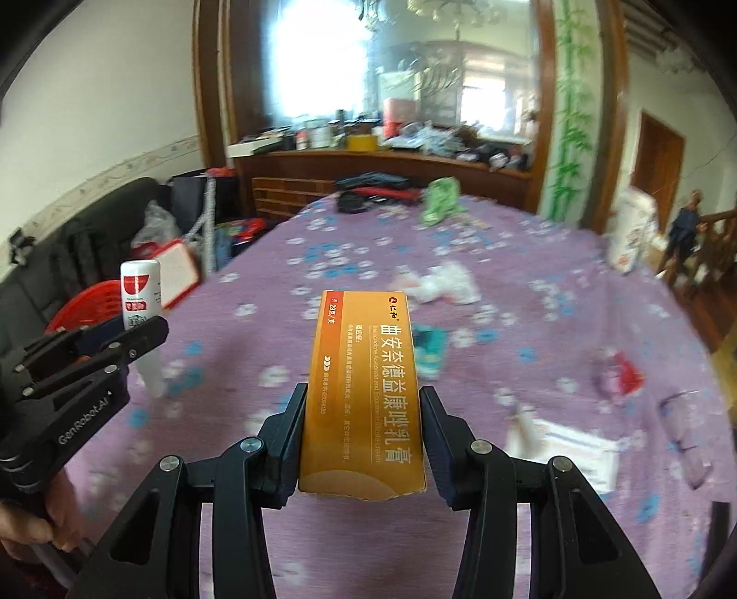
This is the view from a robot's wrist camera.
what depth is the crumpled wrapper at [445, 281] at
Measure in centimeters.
30.8
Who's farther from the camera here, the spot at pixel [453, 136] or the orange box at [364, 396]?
spot at pixel [453, 136]
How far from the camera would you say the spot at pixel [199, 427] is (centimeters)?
20.6
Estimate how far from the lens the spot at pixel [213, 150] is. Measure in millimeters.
1132
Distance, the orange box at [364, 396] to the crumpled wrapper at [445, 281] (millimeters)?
232
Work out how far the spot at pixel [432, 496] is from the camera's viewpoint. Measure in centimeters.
16.9
